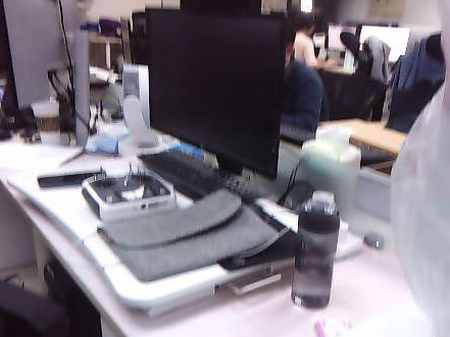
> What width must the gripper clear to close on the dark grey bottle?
0.07 metres
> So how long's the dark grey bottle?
0.21 metres
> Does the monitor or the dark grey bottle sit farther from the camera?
The monitor
